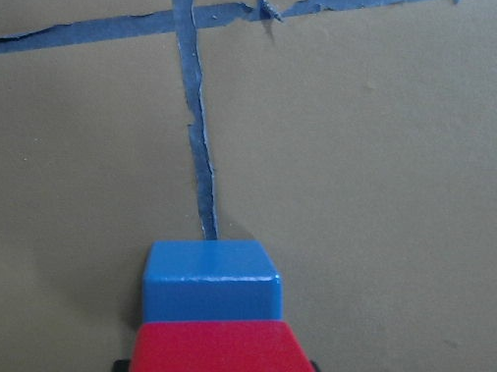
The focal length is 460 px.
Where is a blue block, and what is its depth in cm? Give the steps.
Location: (196, 281)
Endpoints: (143, 281), (280, 279)
Apparent span = sqrt((280 - 143)**2 + (281 - 279)**2) = 137 px
True span ~ 4.8 cm
Distance = focal length * true span / apparent span = 460 * 4.8 / 137 = 16.1 cm
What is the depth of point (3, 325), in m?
0.211
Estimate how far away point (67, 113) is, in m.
0.209
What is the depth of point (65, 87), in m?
0.208
